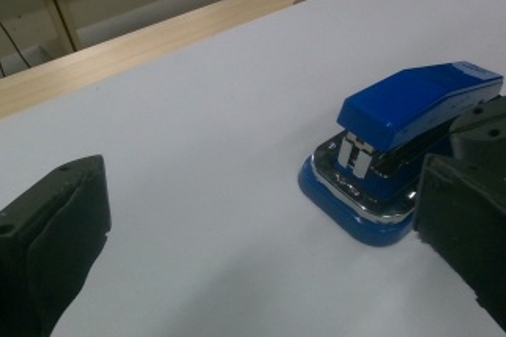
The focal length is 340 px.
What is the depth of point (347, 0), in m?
0.34
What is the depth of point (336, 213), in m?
0.16
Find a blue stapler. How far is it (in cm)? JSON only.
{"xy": [361, 169], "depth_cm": 14.7}
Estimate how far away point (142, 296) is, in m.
0.14
